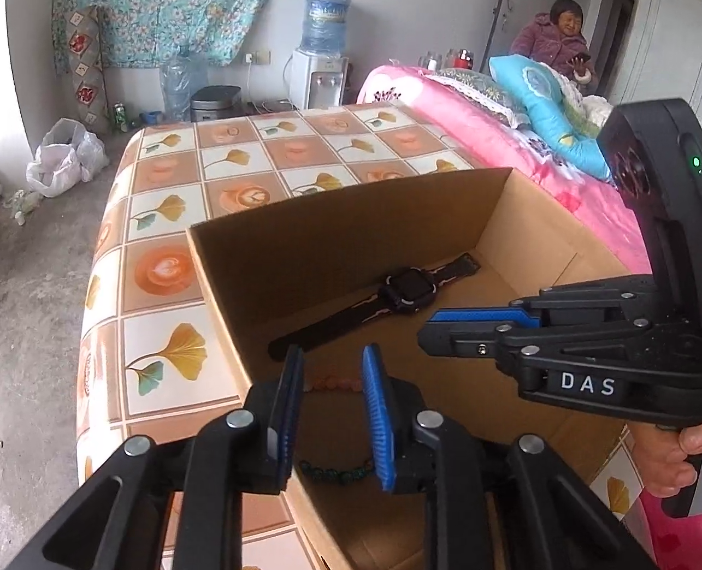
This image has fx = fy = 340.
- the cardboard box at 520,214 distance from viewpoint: 12 in
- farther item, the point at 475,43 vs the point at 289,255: the point at 475,43
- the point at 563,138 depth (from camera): 25 in
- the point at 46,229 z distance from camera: 34 in
